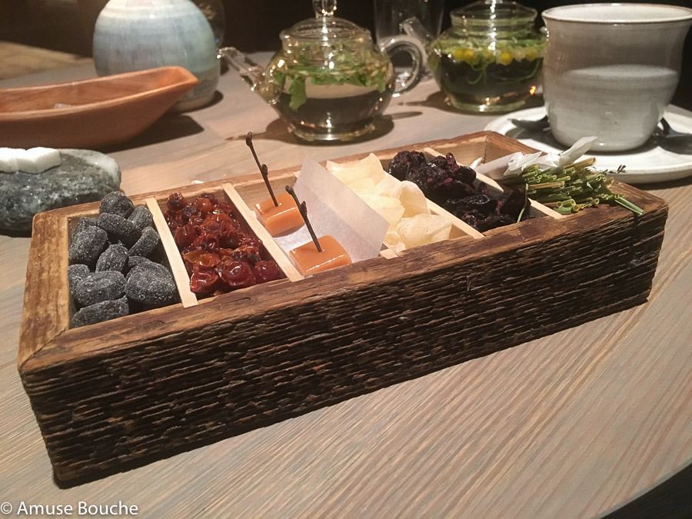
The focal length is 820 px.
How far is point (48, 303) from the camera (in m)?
0.343
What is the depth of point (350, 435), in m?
0.355
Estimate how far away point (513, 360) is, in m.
0.391
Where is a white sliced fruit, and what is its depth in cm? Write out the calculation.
Location: (424, 230)
Opposite edges: (399, 233), (450, 226)
Apparent size = √((450 − 399)² + (233 − 226)²) = 51 px
Physical size ≈ 2.5 cm
Depth = focal length × physical size / apparent size = 820 × 2.5 / 51 = 40.2 cm
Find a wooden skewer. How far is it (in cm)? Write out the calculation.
Location: (304, 217)
Opposite edges: (289, 185), (321, 251)
Apparent size = √((321 − 289)² + (251 − 185)²) = 73 px
Physical size ≈ 3.4 cm
Depth = focal length × physical size / apparent size = 820 × 3.4 / 73 = 38.2 cm
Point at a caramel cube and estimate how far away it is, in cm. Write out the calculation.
Location: (317, 257)
Opposite edges: (291, 260), (347, 252)
Apparent size = √((347 − 291)² + (260 − 252)²) = 57 px
Physical size ≈ 2.6 cm
Depth = focal length × physical size / apparent size = 820 × 2.6 / 57 = 37.4 cm
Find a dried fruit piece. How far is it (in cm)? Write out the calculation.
Location: (100, 312)
Opposite edges: (71, 321), (128, 304)
Apparent size = √((128 − 71)² + (321 − 304)²) = 59 px
Physical size ≈ 2.5 cm
Depth = focal length × physical size / apparent size = 820 × 2.5 / 59 = 34.7 cm
